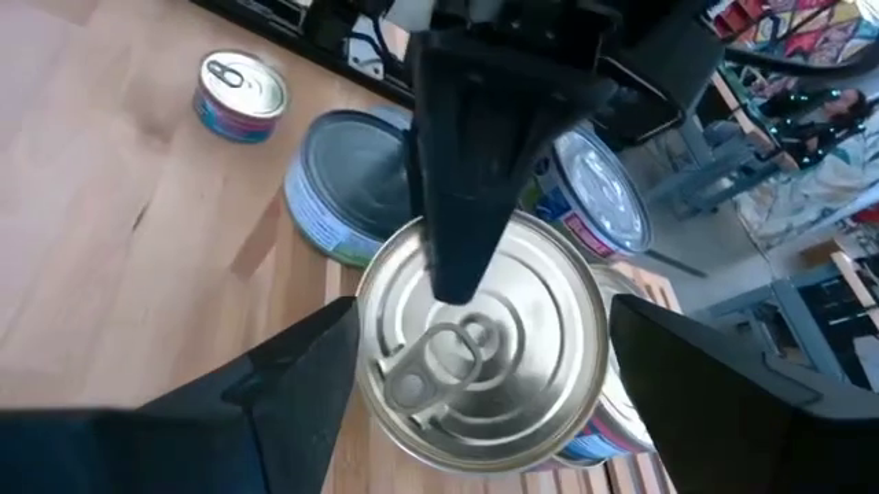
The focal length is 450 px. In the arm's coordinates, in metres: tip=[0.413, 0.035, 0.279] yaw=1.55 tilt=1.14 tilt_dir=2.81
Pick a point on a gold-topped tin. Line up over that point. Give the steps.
Gold-topped tin: at (480, 342)
Going straight down, the gripper lands at: (400, 374)
Gap right in the picture ≈ 0.023 m
Gap up in the picture ≈ 0.011 m
Picture right, in the arm's axes = (cos(yaw), sin(yaw)) = (cos(1.55), sin(1.55)) = (0.021, 1.000)
Picture up, in the arm's axes = (-sin(yaw), cos(yaw)) = (-1.000, 0.021)
Move = gap right × picture right + gap up × picture up = 0.023 × (0.021, 1.000) + 0.011 × (-1.000, 0.021) = (-0.011, 0.023) m
New position = tip + move = (0.413, 0.035) + (-0.011, 0.023) = (0.402, 0.058) m
Distance to move = √((-0.011)² + 0.023²) = 0.025 m
Already lined up (within 0.02 m)? 0.025 ≥ 0.02, so no
